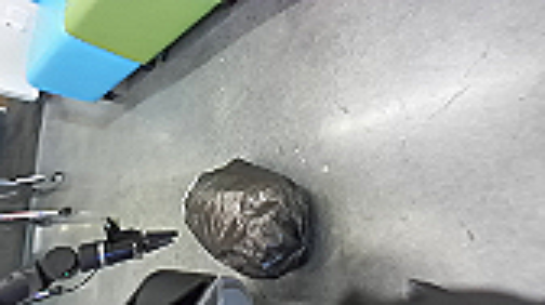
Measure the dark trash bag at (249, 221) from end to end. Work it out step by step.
Actual span ≈ 25.6 cm
Edges: (228, 265), (274, 172)
Apparent span = sqrt((274 - 228)^2 + (265 - 172)^2) = 104 px
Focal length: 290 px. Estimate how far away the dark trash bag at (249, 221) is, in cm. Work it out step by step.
Distance from the camera = focal length * actual span / apparent span = 290 * 25.6 / 104 = 71.4 cm
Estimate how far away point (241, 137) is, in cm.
104.8
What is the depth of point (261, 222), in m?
0.663
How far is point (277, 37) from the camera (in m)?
1.023
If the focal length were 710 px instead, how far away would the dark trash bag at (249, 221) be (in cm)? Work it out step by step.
Distance from the camera = focal length * actual span / apparent span = 710 * 25.6 / 104 = 174.8 cm
